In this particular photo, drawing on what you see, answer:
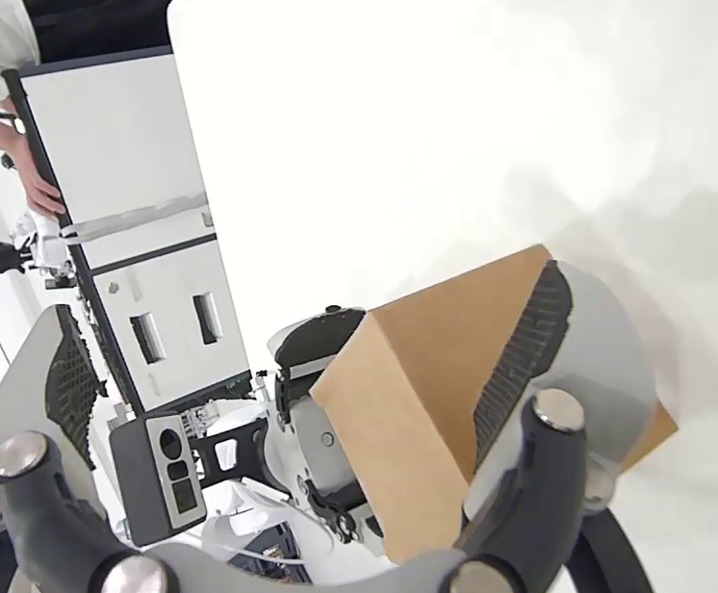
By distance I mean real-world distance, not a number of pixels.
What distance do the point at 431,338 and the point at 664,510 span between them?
115mm

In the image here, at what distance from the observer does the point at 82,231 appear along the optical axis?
0.767 metres

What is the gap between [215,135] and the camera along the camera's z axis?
529 millimetres

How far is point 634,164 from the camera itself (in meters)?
0.146

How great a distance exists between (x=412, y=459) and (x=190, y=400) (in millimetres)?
1006

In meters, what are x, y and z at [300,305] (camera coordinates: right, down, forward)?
(-0.065, 0.012, 0.470)

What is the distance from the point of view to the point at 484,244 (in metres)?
0.218

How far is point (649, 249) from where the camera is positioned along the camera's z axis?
15.1cm

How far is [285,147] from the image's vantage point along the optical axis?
38.3cm

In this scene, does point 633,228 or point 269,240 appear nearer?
point 633,228

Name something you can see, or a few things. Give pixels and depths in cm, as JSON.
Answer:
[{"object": "carton", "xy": [415, 405], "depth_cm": 14.7}]

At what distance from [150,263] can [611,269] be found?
856mm

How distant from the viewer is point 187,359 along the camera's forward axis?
0.992 metres

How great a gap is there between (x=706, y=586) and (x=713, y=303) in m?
0.110

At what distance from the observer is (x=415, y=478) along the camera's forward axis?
0.157m

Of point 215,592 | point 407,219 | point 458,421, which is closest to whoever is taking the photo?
point 215,592

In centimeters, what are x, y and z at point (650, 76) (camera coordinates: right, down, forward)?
(8.3, -6.2, 13.2)

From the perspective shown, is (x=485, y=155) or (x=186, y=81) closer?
(x=485, y=155)
